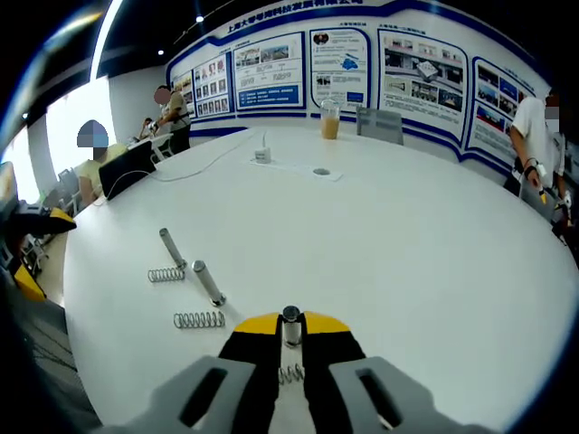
Of the point at (425,117) and the point at (363,268), the one nearer the lens is the point at (363,268).
The extra depth of the point at (175,134) over the point at (141,287) is 164 centimetres.
The direct distance between the point at (141,287) and the point at (363,268) works out to 28 centimetres.
The camera's distance to the point at (456,215) comes out to 29 centimetres.
Relative to the camera, the point at (193,161) sits at a depth of 57 centimetres.
The point at (241,214) appears at a camera distance of 30 centimetres.
